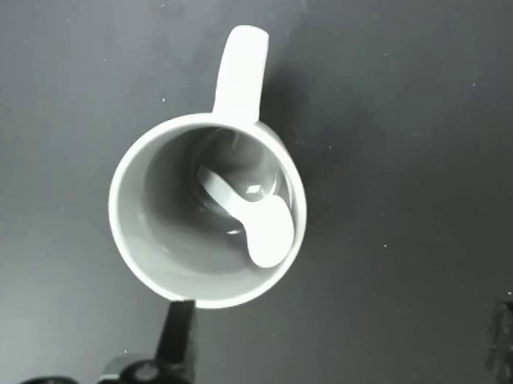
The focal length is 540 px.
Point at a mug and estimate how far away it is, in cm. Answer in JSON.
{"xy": [186, 259], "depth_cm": 27.8}
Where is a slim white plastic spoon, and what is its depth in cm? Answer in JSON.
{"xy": [266, 218], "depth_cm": 24.3}
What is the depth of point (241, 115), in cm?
24.5
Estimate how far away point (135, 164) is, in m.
0.231
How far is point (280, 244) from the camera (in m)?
0.232
